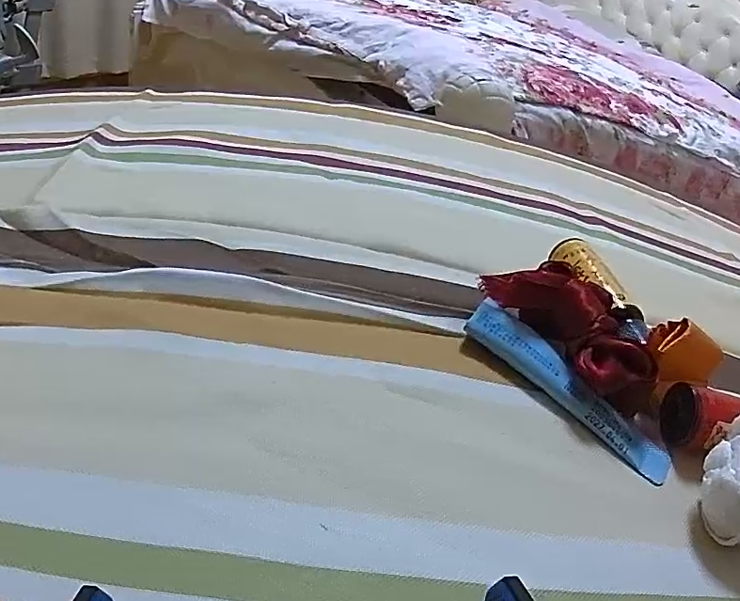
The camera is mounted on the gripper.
Question: Which is at less depth: the spot at pixel x=74, y=86 or the spot at pixel x=604, y=520? Answer in a sentence.
Answer: The closer one is the spot at pixel x=604, y=520.

Question: Of the spot at pixel x=195, y=251 and the spot at pixel x=217, y=397, which lies nearer to the camera? Answer in a sentence.
Answer: The spot at pixel x=217, y=397 sits closer.

Question: Estimate how far from the lens the spot at pixel x=664, y=387 is. A rough figure will do. Tell me briefly.
Answer: Approximately 19 cm.

